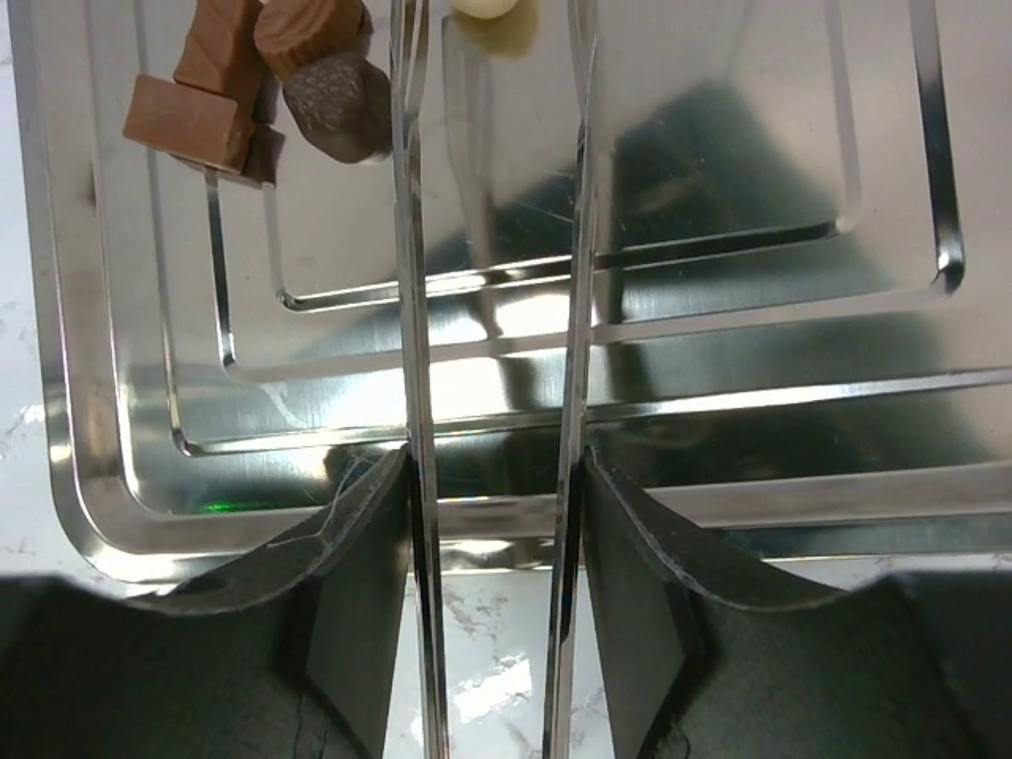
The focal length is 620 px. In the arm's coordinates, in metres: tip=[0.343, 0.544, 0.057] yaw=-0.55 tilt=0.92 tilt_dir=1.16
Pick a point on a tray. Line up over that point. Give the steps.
Tray: pixel (64, 397)
Where the gripper would land: (520, 455)
Offset right in the image ≈ -0.159 m
Offset up in the image ≈ 0.020 m
Image right, in the arm's axes = (cos(yaw), sin(yaw)) = (cos(-0.55), sin(-0.55)) = (0.853, -0.523)
Image up, in the arm's axes = (-sin(yaw), cos(yaw)) = (0.523, 0.853)
Move = offset right × image right + offset up × image up = -0.159 × (0.853, -0.523) + 0.020 × (0.523, 0.853) = (-0.125, 0.100) m
New position = tip + move = (0.343, 0.544) + (-0.125, 0.100) = (0.218, 0.644) m
Length of the move = √((-0.125)² + 0.100²) = 0.160 m
Lined up to begin with (within 0.02 m)? 0.160 ≥ 0.02, so no
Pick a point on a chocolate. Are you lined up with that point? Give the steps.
Chocolate: pixel (237, 64)
Where the gripper would land: (520, 455)
Offset right in the image ≈ -0.086 m
Offset up in the image ≈ 0.123 m
Image right, in the arm's axes = (cos(yaw), sin(yaw)) = (cos(-0.55), sin(-0.55)) = (0.853, -0.523)
Image up, in the arm's axes = (-sin(yaw), cos(yaw)) = (0.523, 0.853)
Move = offset right × image right + offset up × image up = -0.086 × (0.853, -0.523) + 0.123 × (0.523, 0.853) = (-0.009, 0.150) m
New position = tip + move = (0.343, 0.544) + (-0.009, 0.150) = (0.334, 0.694) m
Length of the move = √((-0.009)² + 0.150²) = 0.150 m
Lined up (within 0.02 m)? 0.150 ≥ 0.02, so no
